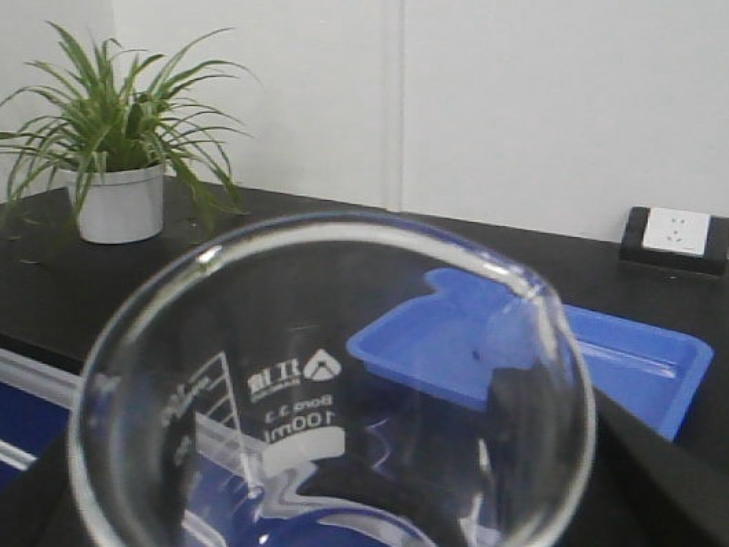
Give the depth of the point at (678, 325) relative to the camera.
It's 89.4 cm away.
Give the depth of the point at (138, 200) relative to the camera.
It's 115.6 cm away.
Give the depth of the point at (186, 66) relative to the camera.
It's 150.8 cm away.
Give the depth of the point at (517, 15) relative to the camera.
It's 114.4 cm away.
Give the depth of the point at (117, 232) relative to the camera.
It's 116.2 cm away.
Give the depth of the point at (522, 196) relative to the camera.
It's 124.7 cm away.
